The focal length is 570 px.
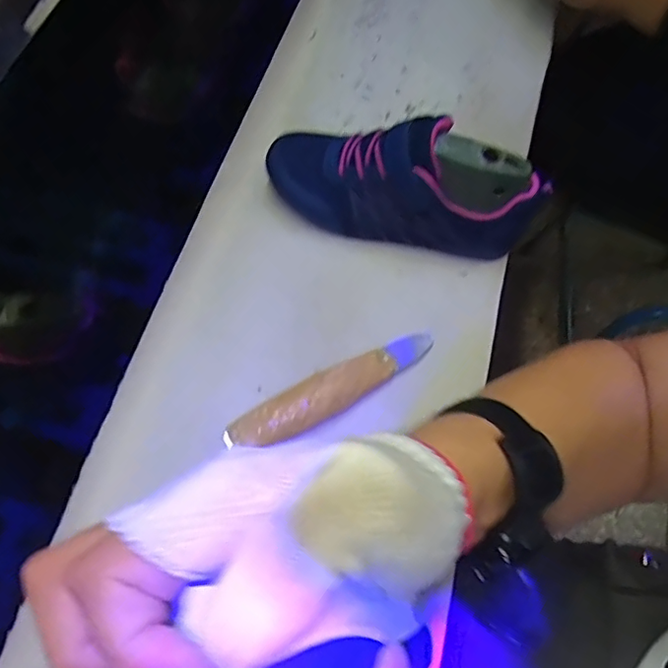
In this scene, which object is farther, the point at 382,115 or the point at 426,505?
the point at 382,115

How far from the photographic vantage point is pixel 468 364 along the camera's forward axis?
0.455 metres

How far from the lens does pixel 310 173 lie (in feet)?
1.519

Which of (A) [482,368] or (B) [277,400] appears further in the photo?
(A) [482,368]

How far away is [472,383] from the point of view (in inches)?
17.49

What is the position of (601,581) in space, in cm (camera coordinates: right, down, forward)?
(21.3, 19.7, 45.2)

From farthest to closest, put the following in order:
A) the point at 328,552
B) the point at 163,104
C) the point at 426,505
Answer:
the point at 163,104 > the point at 426,505 > the point at 328,552

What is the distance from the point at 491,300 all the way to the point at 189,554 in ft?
1.217

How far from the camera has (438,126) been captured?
1.366 ft

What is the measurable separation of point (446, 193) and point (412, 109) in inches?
6.68

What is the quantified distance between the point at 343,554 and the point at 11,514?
0.411 m

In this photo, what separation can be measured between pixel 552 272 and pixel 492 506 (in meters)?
1.114

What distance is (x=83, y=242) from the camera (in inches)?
22.14

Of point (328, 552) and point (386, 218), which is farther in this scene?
point (386, 218)

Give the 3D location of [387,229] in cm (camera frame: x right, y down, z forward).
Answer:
(4.4, -8.5, 46.2)

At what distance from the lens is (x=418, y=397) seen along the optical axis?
43.0 centimetres

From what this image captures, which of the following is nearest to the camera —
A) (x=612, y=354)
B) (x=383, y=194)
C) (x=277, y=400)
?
(x=612, y=354)

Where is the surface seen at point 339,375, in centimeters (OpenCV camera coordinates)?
(0.4, 3.0, 40.8)

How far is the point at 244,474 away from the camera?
17.1 cm

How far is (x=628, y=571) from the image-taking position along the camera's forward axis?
473mm

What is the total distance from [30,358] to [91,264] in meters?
0.145

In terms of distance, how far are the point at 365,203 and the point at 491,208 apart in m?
0.098

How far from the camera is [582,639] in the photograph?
0.435 m
